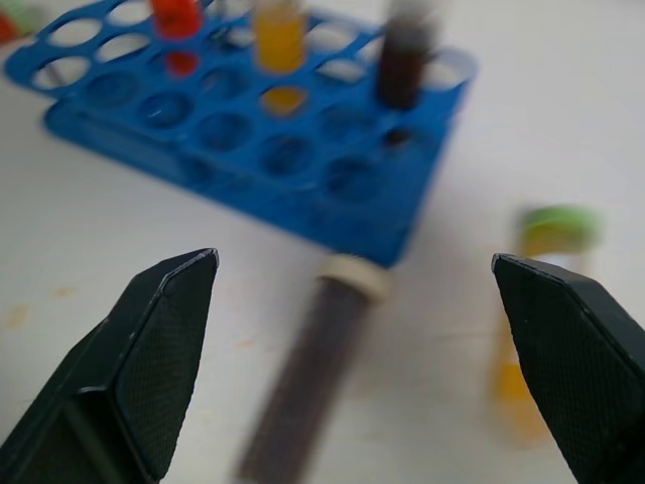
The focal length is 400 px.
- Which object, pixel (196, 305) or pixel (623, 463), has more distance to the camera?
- pixel (196, 305)
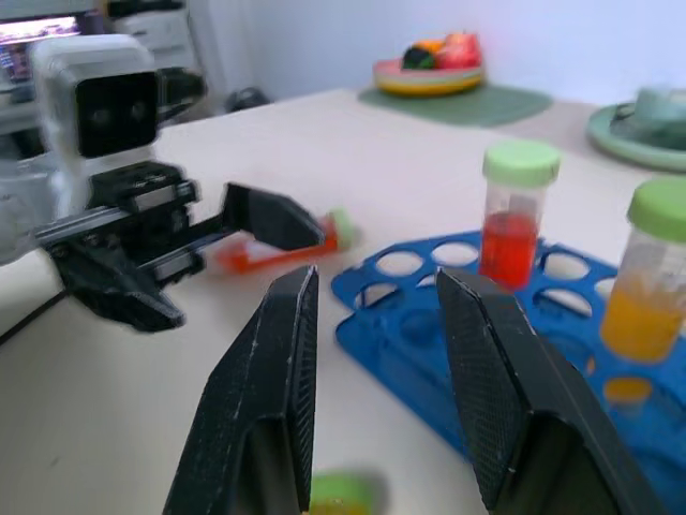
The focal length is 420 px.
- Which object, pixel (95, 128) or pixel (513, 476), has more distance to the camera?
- pixel (95, 128)
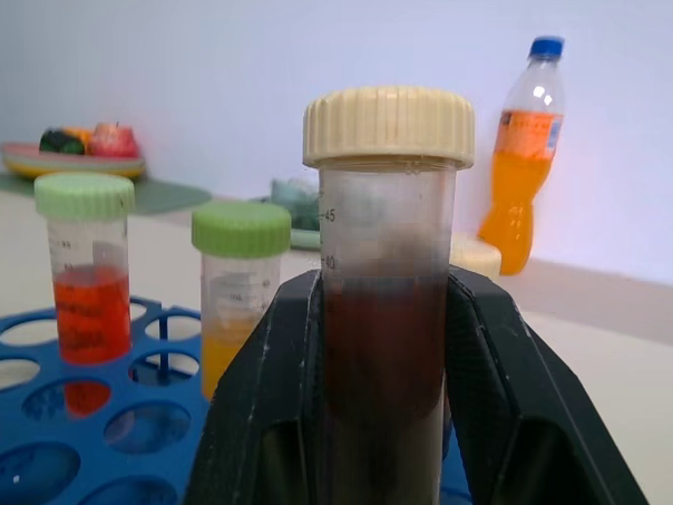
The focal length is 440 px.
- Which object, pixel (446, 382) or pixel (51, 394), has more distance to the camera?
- pixel (51, 394)
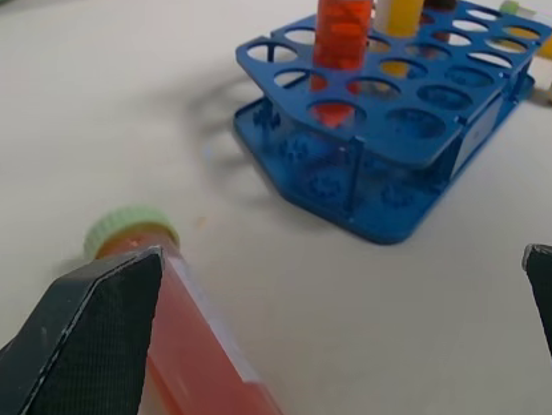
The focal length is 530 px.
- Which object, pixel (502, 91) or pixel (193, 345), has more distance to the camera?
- pixel (502, 91)
